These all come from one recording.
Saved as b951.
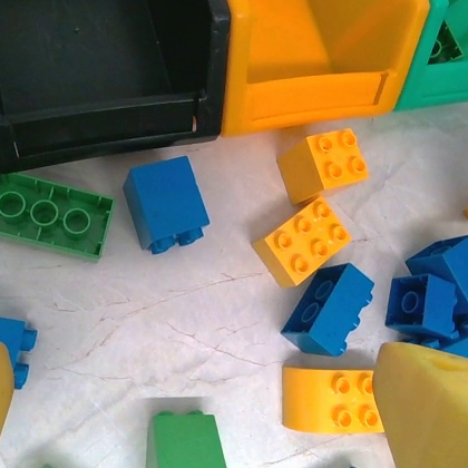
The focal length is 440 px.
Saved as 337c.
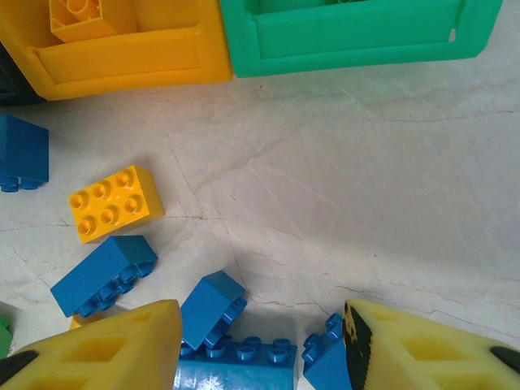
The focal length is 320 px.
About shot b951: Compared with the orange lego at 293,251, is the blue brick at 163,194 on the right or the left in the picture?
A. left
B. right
A.
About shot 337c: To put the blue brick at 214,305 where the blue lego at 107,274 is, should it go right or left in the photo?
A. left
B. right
A.
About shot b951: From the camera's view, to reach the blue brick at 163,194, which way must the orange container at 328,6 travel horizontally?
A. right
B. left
B.
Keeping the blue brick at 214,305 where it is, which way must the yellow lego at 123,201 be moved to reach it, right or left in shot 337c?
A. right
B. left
A.
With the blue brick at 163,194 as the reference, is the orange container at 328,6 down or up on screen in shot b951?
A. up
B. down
A.
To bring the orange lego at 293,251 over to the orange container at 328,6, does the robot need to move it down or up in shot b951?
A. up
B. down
A.
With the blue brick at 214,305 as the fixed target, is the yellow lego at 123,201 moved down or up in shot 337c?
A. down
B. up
A.
